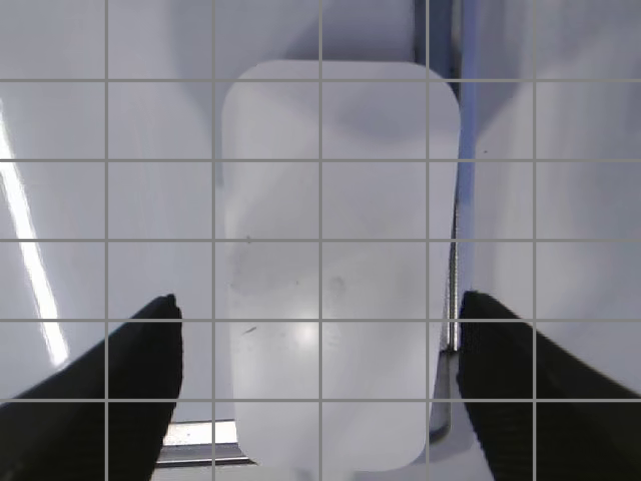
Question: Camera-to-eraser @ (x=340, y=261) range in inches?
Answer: Relative to the camera, the eraser @ (x=340, y=261) sits at a depth of 5.7 inches.

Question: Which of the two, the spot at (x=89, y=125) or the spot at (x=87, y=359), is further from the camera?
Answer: Measured from the camera, the farther of the spot at (x=89, y=125) and the spot at (x=87, y=359) is the spot at (x=89, y=125).

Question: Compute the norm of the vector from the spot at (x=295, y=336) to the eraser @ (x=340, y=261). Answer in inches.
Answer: Straight-line distance, the spot at (x=295, y=336) to the eraser @ (x=340, y=261): 1.1 inches.

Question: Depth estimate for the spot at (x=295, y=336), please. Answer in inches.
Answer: The photo places the spot at (x=295, y=336) at a depth of 5.9 inches.

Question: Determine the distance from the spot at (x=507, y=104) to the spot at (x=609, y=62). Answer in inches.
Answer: The vector from the spot at (x=507, y=104) to the spot at (x=609, y=62) has a length of 1.3 inches.

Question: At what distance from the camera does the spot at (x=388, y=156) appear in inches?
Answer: From the viewpoint of this photo, the spot at (x=388, y=156) is 5.3 inches away.

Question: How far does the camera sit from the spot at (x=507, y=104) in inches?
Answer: Along the camera's viewing axis, the spot at (x=507, y=104) is 6.3 inches out.

